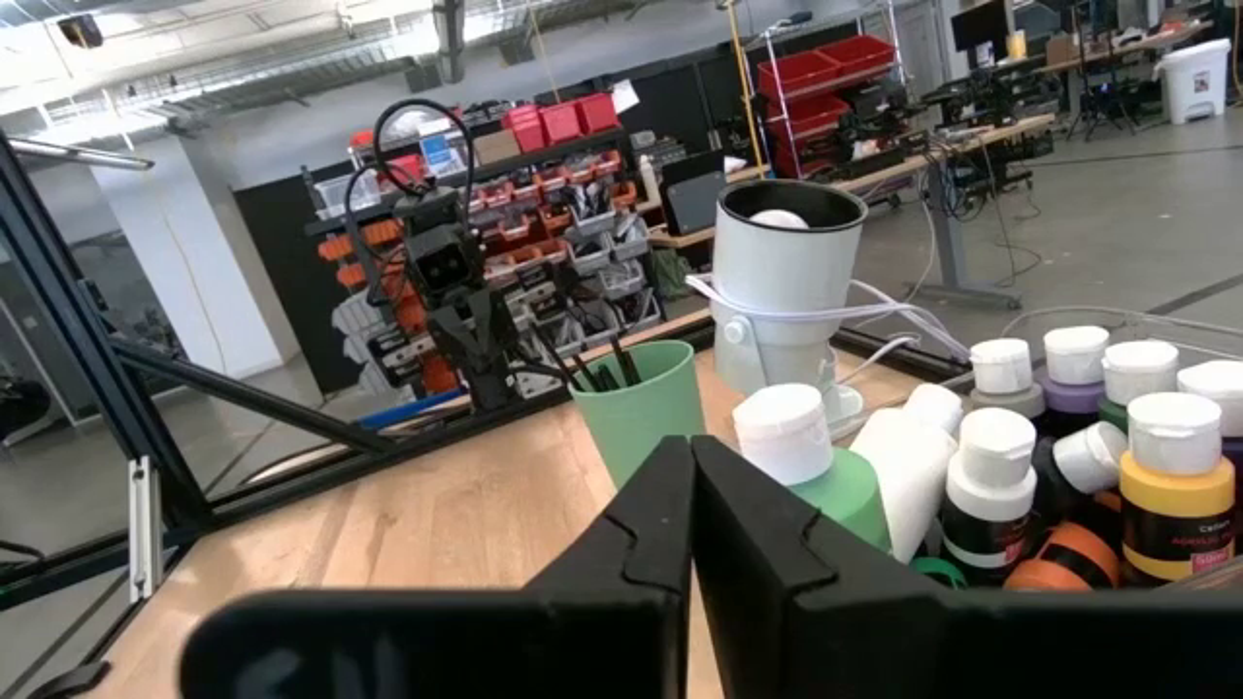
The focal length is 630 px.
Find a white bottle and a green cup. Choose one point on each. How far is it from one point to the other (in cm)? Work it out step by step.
White bottle: pixel (991, 482), depth ≈ 26.7 cm
Green cup: pixel (649, 410), depth ≈ 38.9 cm
Difference in the image plane ≈ 14.2 cm
Depth difference = 38.9 - 26.7 = 12.2 cm
Total distance = sqrt(difference in the image plane^2 + depth difference^2) = sqrt(14.2^2 + 12.2^2) = 18.7 cm
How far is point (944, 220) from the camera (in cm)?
289.9
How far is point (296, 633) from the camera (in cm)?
3.6
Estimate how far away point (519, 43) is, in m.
4.785
